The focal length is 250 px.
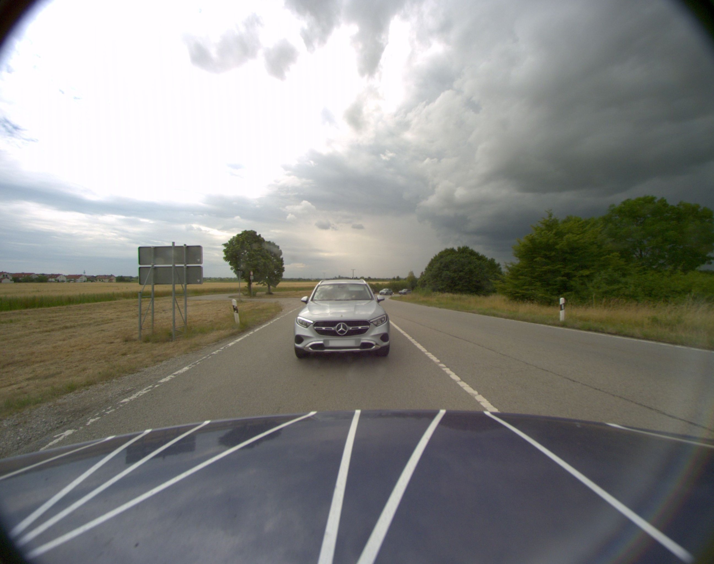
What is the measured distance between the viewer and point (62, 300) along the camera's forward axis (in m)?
18.5

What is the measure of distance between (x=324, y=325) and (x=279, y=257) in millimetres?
35913

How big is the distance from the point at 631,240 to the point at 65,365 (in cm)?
2924

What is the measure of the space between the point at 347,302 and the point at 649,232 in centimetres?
2304

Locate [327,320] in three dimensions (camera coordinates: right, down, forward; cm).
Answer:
(-57, 65, 463)

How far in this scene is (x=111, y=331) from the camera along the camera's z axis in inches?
382

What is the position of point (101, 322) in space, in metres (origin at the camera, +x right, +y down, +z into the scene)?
(-11.80, 1.71, 11.53)

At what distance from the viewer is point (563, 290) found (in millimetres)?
17164

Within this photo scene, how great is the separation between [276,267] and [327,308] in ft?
111

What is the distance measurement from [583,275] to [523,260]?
3.98 meters

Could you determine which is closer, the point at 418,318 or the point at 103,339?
the point at 103,339

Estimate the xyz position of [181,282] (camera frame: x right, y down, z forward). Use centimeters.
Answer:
(-560, -7, 793)

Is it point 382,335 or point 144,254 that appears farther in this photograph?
point 144,254

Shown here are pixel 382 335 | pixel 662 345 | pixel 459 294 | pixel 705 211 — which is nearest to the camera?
pixel 382 335

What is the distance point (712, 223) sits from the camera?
17.0 m

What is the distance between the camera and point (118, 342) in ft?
23.5

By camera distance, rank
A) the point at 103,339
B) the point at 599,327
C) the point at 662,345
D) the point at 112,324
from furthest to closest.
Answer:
the point at 112,324
the point at 599,327
the point at 103,339
the point at 662,345

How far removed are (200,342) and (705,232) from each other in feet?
93.6

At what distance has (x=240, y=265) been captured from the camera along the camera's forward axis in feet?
99.0

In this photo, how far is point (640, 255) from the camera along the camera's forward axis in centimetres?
1946

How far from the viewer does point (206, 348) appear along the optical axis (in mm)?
6534

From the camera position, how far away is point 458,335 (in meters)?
7.89

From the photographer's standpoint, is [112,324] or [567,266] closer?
[112,324]
